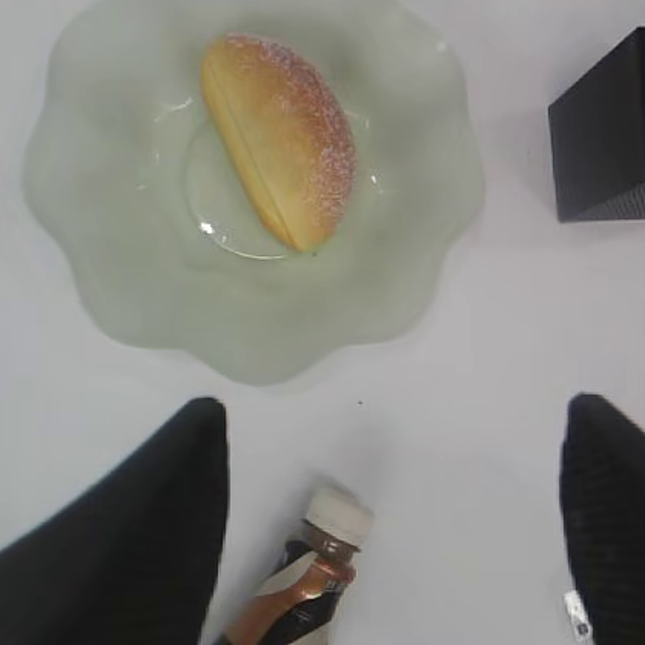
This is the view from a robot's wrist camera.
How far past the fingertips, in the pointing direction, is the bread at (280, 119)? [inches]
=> Estimated 10.2 inches.
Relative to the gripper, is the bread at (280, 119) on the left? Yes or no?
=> Yes.
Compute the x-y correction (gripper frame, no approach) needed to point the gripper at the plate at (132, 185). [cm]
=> Go 13.4 centimeters left and 3.7 centimeters down.
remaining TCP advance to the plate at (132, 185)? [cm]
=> About 28.0 centimeters along the axis.
